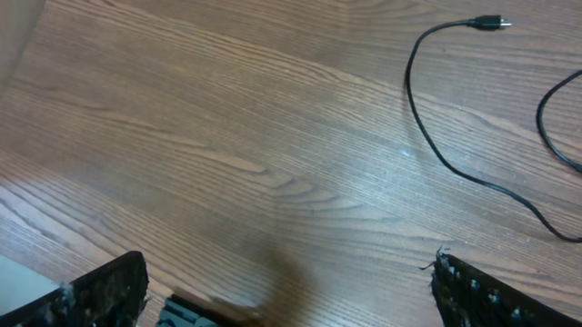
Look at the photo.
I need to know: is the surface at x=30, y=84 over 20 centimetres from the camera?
yes

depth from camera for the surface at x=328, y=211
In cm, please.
approx. 38.5 centimetres

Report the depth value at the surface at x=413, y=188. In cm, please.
approx. 37.3 centimetres

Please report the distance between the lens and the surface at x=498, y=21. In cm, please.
approx. 37.5 centimetres

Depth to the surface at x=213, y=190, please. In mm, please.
approx. 410 millimetres

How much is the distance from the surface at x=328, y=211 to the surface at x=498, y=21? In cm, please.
approx. 32.8 centimetres

